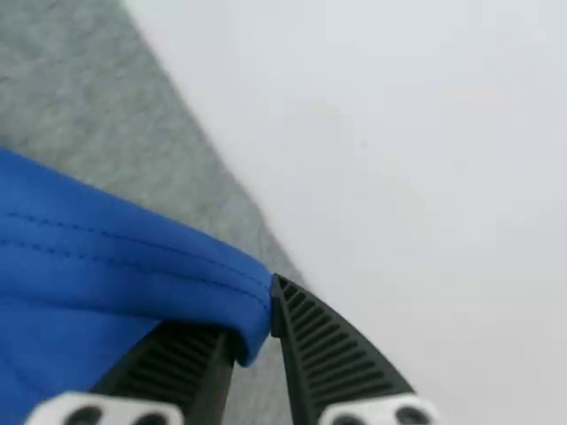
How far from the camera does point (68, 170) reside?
0.864 feet

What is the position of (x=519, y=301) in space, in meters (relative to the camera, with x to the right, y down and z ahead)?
(0.217, 0.085, 0.383)

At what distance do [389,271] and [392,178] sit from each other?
11.2cm

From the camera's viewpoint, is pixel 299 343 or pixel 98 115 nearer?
pixel 299 343

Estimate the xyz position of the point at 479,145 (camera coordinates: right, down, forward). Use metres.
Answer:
(0.154, -0.055, 0.329)

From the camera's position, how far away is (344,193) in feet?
1.33

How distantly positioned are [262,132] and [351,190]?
10.6cm

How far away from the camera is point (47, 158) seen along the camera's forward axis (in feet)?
0.83

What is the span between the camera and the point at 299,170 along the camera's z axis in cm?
40.6

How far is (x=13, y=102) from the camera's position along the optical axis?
0.801 feet

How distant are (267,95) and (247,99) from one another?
0.02m

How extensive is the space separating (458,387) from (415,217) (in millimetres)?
229

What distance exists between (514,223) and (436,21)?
0.18 meters

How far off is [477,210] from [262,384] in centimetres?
24.9

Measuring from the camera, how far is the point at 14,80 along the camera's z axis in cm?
24.6

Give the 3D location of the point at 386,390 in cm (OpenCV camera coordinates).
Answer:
(1.9, 3.7, 8.2)

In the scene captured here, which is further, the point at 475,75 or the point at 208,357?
the point at 475,75

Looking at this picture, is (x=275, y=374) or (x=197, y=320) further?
(x=275, y=374)

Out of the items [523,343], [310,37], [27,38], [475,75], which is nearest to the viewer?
[27,38]

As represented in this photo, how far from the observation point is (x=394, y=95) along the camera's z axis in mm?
338

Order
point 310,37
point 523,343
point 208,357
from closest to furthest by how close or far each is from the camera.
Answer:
1. point 208,357
2. point 310,37
3. point 523,343

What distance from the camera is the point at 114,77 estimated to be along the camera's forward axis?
0.30m

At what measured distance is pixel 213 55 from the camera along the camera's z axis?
0.36 meters
